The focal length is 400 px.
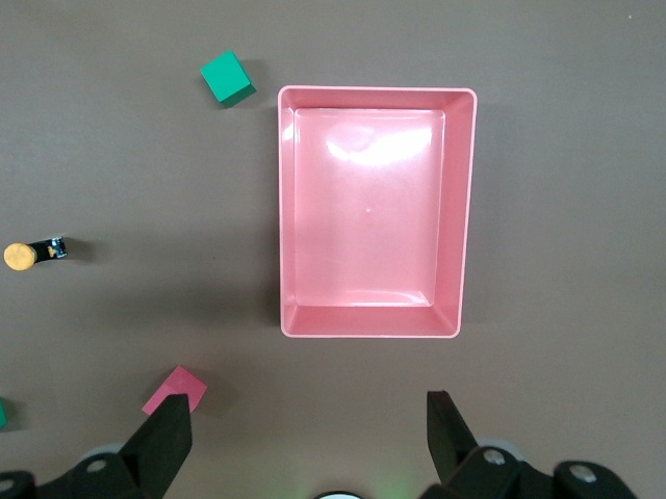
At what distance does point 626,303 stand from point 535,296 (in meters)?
0.150

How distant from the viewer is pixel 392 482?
0.705 m

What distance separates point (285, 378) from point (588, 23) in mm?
694

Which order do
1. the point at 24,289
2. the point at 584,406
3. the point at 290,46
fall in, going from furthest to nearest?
1. the point at 584,406
2. the point at 24,289
3. the point at 290,46

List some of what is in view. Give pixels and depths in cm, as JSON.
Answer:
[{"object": "pink tray", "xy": [458, 207], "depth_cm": 54.0}]

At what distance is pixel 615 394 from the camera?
67.1 cm

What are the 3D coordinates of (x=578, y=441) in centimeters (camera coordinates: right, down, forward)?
(41.9, 32.9, 68.9)

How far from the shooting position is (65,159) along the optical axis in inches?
23.26

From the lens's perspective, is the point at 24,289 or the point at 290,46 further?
the point at 24,289

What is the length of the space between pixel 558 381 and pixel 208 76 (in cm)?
71.2

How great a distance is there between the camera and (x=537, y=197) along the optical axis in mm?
605

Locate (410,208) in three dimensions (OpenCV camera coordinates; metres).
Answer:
(0.113, -0.064, 0.607)

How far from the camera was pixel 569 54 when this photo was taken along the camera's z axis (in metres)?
0.565

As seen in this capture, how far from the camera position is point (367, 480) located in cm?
70.4

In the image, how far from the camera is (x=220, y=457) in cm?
69.3

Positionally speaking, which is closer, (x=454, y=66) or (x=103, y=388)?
(x=454, y=66)

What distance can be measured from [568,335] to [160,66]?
0.748 m

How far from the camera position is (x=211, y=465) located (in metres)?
0.696
